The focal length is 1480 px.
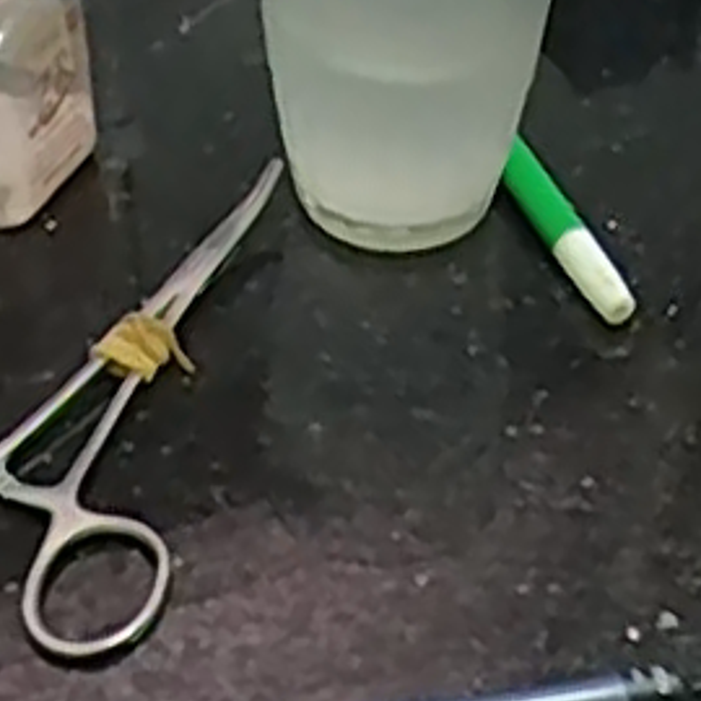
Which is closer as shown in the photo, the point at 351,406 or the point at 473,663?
the point at 473,663

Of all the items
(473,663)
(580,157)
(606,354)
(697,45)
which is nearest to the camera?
(473,663)

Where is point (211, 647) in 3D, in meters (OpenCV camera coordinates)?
(-0.023, 0.050, 0.249)

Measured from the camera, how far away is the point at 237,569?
0.261m

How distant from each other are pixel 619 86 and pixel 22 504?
0.191m

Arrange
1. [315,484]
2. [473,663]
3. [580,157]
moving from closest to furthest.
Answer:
[473,663], [315,484], [580,157]

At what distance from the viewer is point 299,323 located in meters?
0.306

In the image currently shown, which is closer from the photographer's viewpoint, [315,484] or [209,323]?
[315,484]

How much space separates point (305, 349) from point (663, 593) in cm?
8.7

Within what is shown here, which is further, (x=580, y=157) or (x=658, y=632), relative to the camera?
(x=580, y=157)

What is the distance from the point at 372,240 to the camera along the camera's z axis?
1.062 ft

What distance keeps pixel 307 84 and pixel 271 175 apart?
0.096 feet

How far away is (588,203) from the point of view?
1.108 ft

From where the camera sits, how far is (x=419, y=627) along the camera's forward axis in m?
0.253

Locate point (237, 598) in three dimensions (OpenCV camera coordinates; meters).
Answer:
(-0.019, 0.043, 0.256)

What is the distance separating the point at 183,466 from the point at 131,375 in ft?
0.074

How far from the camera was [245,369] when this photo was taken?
297 millimetres

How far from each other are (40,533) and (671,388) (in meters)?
0.126

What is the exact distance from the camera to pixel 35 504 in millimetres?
266

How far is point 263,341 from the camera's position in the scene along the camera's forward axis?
30.3 cm

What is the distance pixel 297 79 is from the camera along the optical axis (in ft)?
0.988

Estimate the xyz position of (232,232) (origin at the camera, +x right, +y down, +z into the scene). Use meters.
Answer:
(-0.025, -0.025, 0.316)
